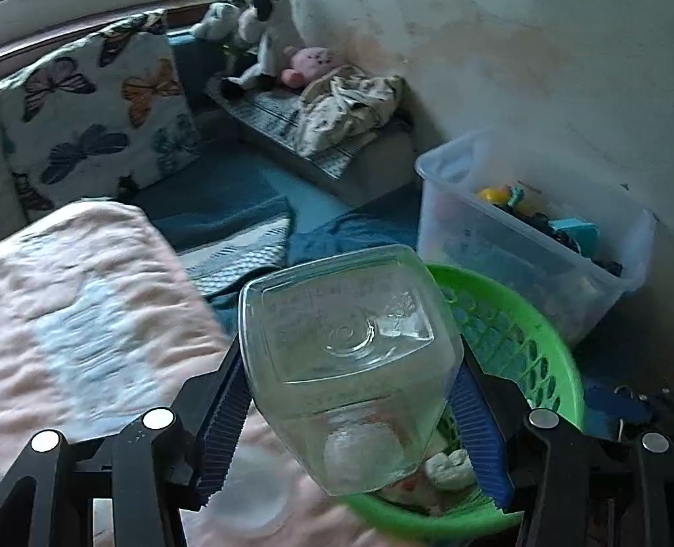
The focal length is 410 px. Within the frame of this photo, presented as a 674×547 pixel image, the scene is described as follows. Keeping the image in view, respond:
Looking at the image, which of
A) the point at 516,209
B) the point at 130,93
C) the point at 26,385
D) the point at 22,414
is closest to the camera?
the point at 22,414

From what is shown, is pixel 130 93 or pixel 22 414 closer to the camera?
pixel 22 414

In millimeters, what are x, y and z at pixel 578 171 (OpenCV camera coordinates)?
(524, -212, 746)

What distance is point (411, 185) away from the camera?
107.8cm

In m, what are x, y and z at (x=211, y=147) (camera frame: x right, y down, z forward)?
(-0.409, -0.403, 1.224)

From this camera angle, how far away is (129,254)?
1.313 feet

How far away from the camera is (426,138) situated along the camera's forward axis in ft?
3.335

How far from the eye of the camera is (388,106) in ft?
3.110

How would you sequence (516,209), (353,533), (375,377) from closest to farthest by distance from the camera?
(375,377) < (353,533) < (516,209)

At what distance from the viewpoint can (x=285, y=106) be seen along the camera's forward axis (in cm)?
104.8

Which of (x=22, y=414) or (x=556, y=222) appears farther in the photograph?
(x=556, y=222)

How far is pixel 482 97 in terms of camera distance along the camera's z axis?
2.751 feet

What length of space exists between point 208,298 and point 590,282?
68.3cm

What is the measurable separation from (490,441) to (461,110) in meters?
0.969

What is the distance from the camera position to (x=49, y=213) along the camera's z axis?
875 mm

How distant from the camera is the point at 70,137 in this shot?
84.9 centimetres

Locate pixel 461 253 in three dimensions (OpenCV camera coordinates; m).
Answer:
(0.226, -0.035, 0.712)

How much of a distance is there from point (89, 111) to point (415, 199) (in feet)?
3.004

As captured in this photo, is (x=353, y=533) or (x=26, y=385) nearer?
(x=353, y=533)

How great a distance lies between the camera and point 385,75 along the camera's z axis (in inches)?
39.85

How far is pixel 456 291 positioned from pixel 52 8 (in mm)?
1877

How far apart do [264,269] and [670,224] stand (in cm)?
85.8

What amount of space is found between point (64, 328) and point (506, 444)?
391 mm
